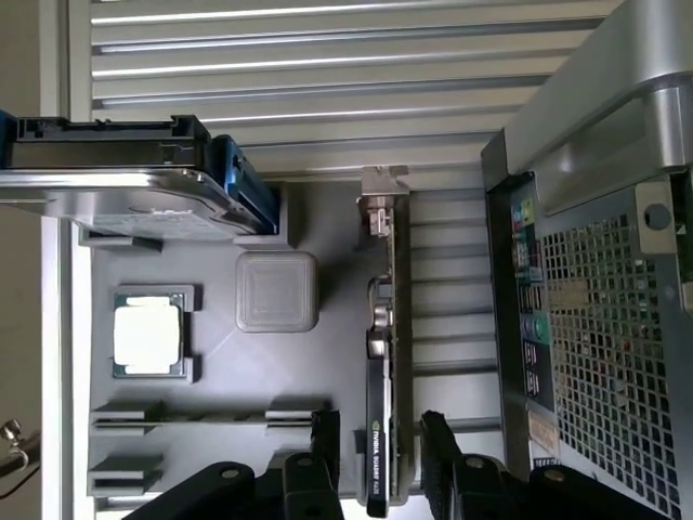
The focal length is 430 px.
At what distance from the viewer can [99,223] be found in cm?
21.8

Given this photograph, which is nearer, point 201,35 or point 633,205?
point 633,205

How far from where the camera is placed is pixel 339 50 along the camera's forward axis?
0.309 metres

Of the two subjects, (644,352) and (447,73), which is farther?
(447,73)

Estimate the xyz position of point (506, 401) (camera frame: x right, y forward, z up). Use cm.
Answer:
(10.3, 27.3, -8.8)

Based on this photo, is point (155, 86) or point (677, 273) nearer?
point (677, 273)

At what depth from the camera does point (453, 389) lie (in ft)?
0.956

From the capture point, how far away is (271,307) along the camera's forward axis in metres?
0.149

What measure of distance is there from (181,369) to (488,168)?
0.239 meters

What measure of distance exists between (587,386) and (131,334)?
10.41 inches

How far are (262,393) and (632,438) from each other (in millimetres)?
208

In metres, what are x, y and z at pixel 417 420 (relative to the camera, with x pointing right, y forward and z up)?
(0.049, 0.290, -0.106)

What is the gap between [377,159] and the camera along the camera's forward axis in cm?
30.3

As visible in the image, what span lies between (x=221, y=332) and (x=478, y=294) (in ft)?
0.583

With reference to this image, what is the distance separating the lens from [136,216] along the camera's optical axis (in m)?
0.198

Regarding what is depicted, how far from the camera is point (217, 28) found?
311 mm

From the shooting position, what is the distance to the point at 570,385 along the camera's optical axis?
21.9cm
